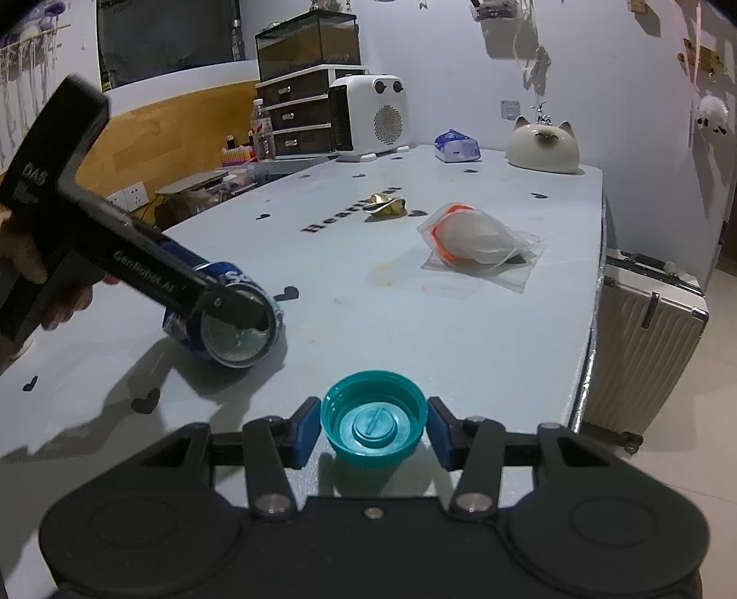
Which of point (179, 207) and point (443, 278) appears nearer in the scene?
point (443, 278)

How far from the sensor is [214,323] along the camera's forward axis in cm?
18.7

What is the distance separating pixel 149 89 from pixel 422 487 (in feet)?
4.579

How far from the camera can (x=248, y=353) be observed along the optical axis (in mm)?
207

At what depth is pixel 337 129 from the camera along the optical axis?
784mm

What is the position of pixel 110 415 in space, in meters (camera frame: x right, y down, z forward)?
(-0.207, 0.073, 0.199)

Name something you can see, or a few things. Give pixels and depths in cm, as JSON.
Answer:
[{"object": "teal bottle cap", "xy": [373, 426], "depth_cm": 14.1}, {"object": "suitcase", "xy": [645, 350], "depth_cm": 66.5}, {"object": "can", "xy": [231, 343], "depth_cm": 19.9}]

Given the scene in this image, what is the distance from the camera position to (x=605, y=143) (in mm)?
660

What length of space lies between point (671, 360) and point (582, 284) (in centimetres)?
66.5

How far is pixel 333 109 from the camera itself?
0.752 metres

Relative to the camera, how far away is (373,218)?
0.454 meters

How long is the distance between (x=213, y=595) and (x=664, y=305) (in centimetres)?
87.9

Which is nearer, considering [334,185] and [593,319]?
[593,319]

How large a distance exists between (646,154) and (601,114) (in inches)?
6.18

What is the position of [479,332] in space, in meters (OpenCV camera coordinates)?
(0.074, 0.009, 0.242)

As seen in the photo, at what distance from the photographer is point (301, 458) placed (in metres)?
0.102

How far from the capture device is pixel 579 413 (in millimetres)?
170

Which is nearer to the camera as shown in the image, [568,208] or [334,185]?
[568,208]
